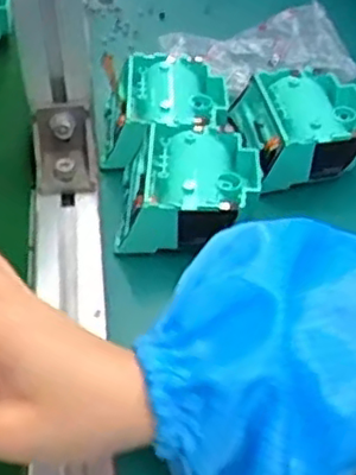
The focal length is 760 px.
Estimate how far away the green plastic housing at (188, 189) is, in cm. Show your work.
Opposite edges: (123, 181), (261, 181)
True size ≈ 7.9 cm
Apparent size = 261 − 123 = 138 px
Distance = focal length × true size ÷ apparent size = 760 × 7.9 ÷ 138 = 43.5 cm
